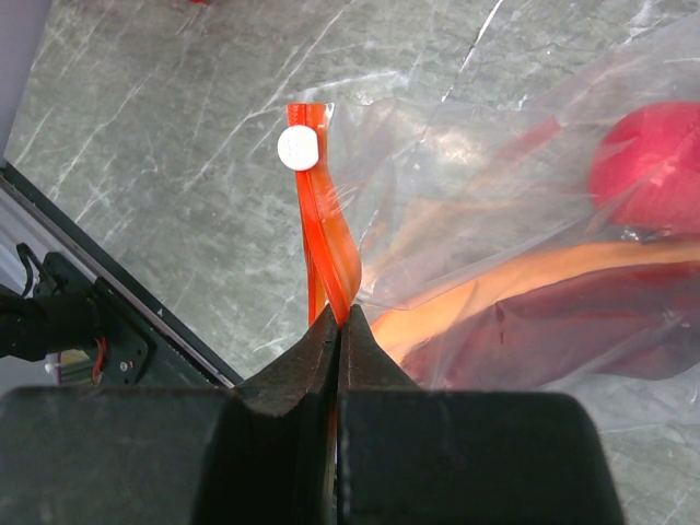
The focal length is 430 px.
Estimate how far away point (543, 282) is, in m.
0.293
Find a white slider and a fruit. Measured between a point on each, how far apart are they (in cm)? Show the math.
White slider: at (295, 148), depth ≈ 14.4 cm
Fruit: at (651, 164), depth ≈ 26.8 cm
Gap across the image ≈ 20.7 cm
Depth gap = 26.8 − 14.4 = 12.4 cm
Distance = √(gap across the image² + depth gap²) = √(20.7² + 12.4²) = 24.1 cm
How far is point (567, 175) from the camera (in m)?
0.298
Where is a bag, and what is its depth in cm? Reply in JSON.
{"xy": [492, 153], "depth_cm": 31.8}
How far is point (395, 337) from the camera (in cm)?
33.1
